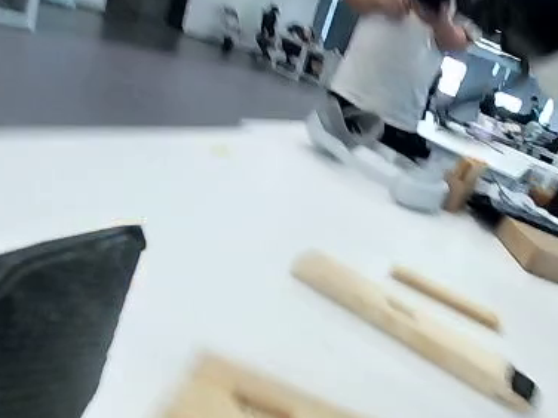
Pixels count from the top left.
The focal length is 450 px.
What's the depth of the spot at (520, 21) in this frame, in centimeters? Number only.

29.7

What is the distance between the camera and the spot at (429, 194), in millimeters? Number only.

818

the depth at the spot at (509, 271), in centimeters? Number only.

71.3

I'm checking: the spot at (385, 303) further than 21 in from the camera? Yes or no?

no

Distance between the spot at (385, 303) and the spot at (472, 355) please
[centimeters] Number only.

9.1

